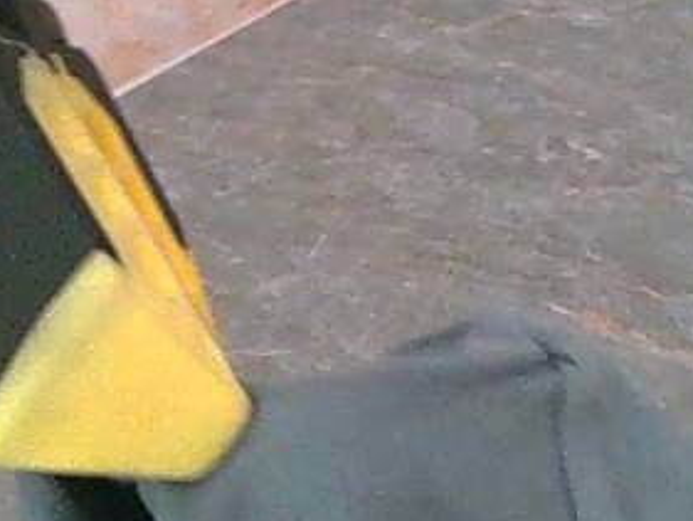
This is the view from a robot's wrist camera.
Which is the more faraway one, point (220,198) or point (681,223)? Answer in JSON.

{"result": "point (220,198)"}

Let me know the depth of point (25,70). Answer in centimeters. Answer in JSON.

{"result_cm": 13.3}

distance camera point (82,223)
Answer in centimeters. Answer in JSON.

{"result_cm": 12.1}

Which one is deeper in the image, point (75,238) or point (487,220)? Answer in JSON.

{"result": "point (487,220)"}

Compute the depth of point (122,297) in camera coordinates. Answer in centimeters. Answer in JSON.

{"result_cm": 12.4}

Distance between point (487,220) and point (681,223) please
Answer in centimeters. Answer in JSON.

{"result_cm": 9.7}

